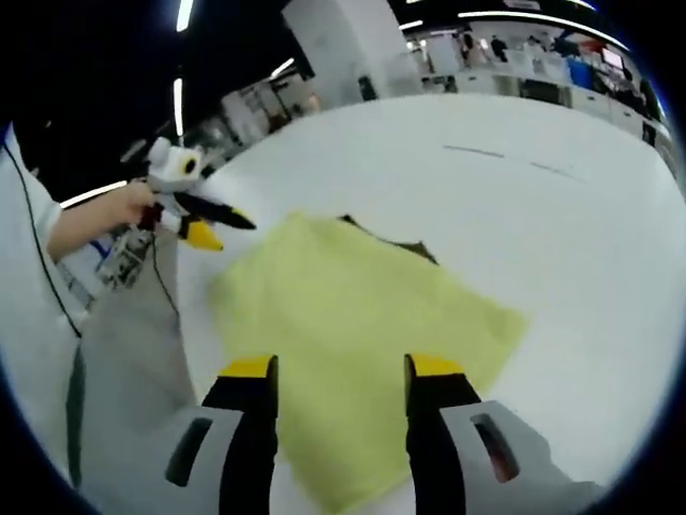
Please tell me the depth of pixel 361,297 as seen from the camera. Give it in inches. Format: JSON
=> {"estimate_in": 8.2}
Can you estimate how far the garment near 355,311 is from pixel 408,211 (inches)? Format: JSON
=> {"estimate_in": 6.1}
Using depth, how far is pixel 505,127 from pixel 183,192 (inches)? Format: JSON
=> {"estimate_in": 25.7}
In this image, is the garment near 355,311 over 20 inches away from the camera? Format: JSON
=> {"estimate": false}
Find the depth of pixel 183,192. Give it in inches. Format: JSON
=> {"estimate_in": 10.7}
Can you tell if pixel 504,271 is closer to the camera than pixel 505,127? Format: JSON
=> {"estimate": true}
